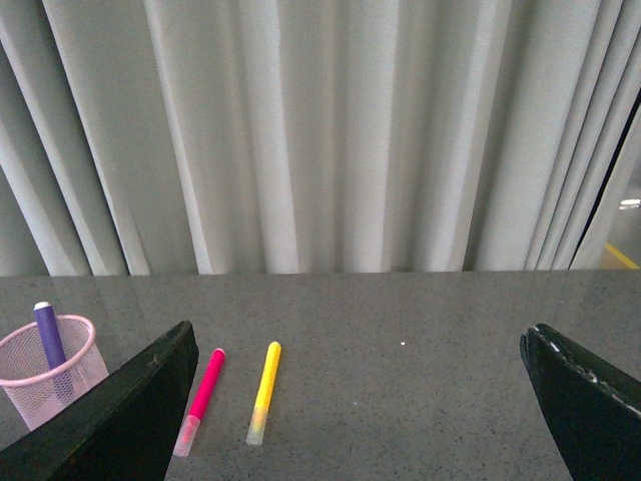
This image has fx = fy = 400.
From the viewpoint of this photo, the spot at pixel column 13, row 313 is 0.58 m away.
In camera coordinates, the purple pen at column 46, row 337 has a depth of 0.39 m.
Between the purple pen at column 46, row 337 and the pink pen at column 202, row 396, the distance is 0.16 m.
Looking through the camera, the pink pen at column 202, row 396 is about 0.42 m away.
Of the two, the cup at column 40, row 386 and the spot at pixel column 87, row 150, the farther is the spot at pixel column 87, row 150.
